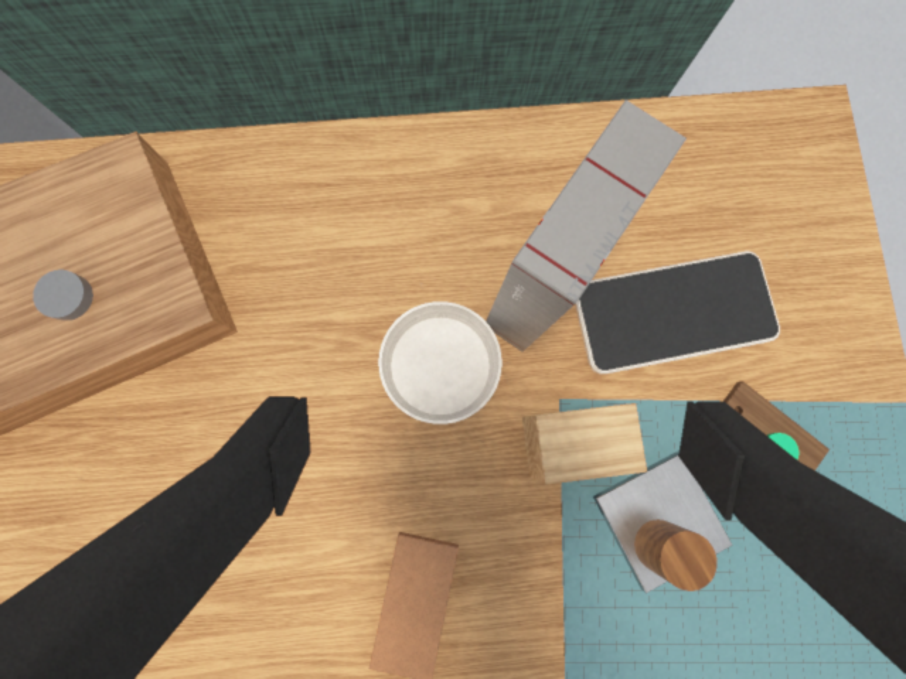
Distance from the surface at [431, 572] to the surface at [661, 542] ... 5.9 in
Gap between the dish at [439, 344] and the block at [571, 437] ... 1.1 in
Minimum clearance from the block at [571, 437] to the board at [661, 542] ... 0.4 in
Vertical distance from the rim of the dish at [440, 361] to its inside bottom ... 0.9 in
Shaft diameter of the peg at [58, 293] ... 1.2 in
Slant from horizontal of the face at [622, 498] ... 0 degrees
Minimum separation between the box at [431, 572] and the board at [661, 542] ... 3.9 in
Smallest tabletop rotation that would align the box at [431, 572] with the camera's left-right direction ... 78 degrees
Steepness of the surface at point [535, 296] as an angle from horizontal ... 90 degrees
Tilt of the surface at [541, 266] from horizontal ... 1 degree
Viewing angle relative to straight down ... 9 degrees
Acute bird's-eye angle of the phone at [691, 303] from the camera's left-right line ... 11 degrees
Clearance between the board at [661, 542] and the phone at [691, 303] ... 2.5 in
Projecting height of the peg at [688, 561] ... 1.8 in
